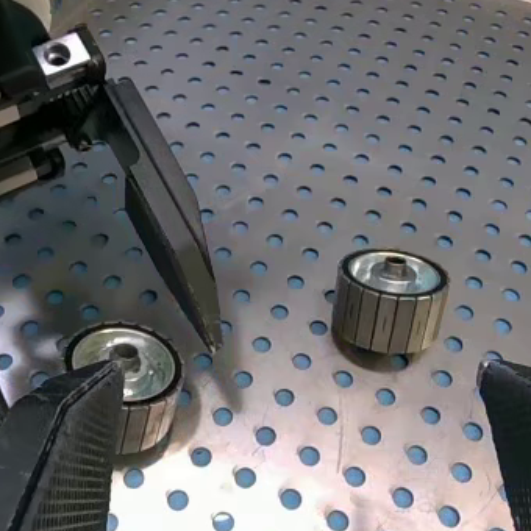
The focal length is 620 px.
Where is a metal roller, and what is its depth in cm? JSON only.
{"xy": [391, 291], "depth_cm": 19.9}
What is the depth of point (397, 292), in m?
0.197
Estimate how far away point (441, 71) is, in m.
0.309
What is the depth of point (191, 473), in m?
0.191
